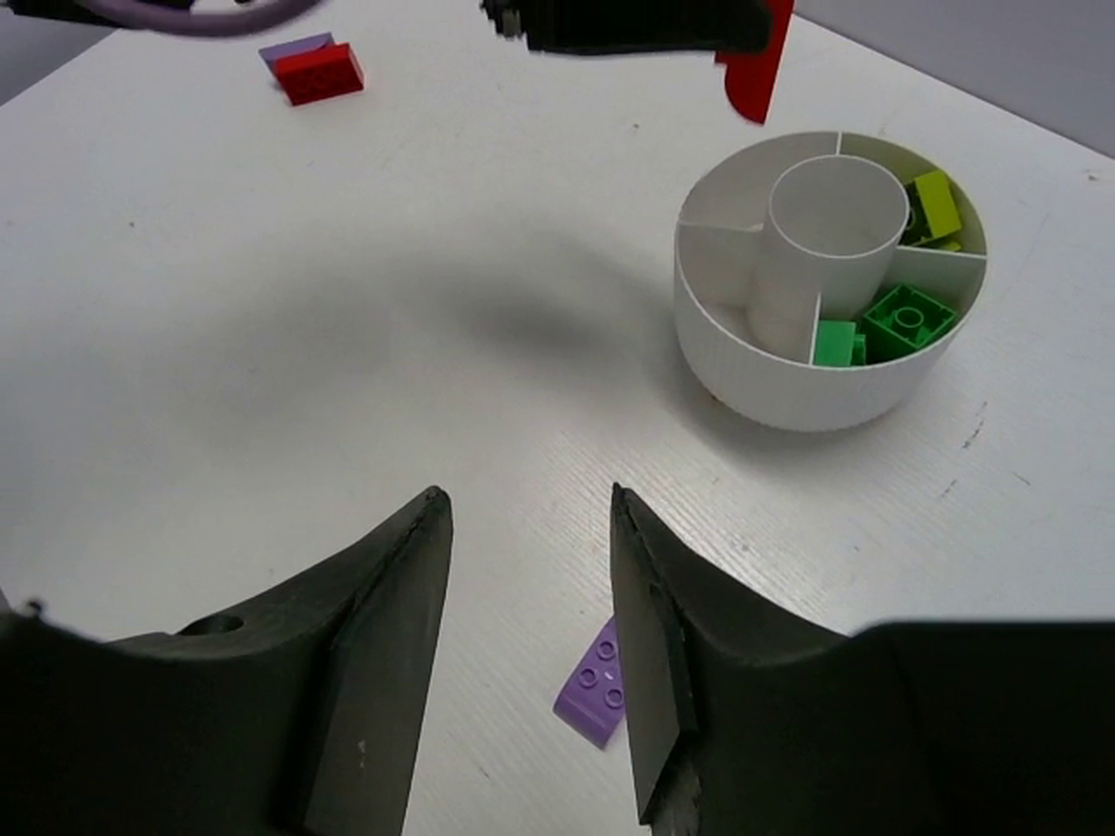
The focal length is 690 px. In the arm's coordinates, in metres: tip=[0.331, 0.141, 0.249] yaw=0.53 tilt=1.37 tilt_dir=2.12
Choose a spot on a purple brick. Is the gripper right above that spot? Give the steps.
Purple brick: pixel (589, 701)
Where the gripper would land: (598, 661)
Offset right in the picture ≈ -0.005 m
Offset up in the picture ≈ -0.018 m
Picture right, in the arm's axes = (cos(yaw), sin(yaw)) = (cos(0.53), sin(0.53)) = (0.863, 0.506)
Picture up, in the arm's axes = (-sin(yaw), cos(yaw)) = (-0.506, 0.863)
Move = offset right · picture right + offset up · picture up = -0.005 · (0.863, 0.506) + (-0.018) · (-0.506, 0.863) = (0.005, -0.018) m
Goal = tip + move = (0.331, 0.141) + (0.005, -0.018) = (0.336, 0.123) m
Distance to move = √(0.005² + (-0.018)²) = 0.019 m
Lined up (within 0.02 m)? 0.019 < 0.02, so yes
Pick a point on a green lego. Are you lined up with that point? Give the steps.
Green lego: pixel (908, 321)
Where the gripper would land: (598, 661)
Offset right in the picture ≈ 0.165 m
Offset up in the picture ≈ 0.155 m
Picture right, in the arm's axes = (cos(yaw), sin(yaw)) = (cos(0.53), sin(0.53)) = (0.863, 0.506)
Picture up, in the arm's axes = (-sin(yaw), cos(yaw)) = (-0.506, 0.863)
Move = offset right · picture right + offset up · picture up = 0.165 · (0.863, 0.506) + 0.155 · (-0.506, 0.863) = (0.064, 0.217) m
Goal = tip + move = (0.331, 0.141) + (0.064, 0.217) = (0.395, 0.358) m
Distance to move = √(0.064² + 0.217²) = 0.226 m
Lined up (within 0.02 m)? 0.226 ≥ 0.02, so no
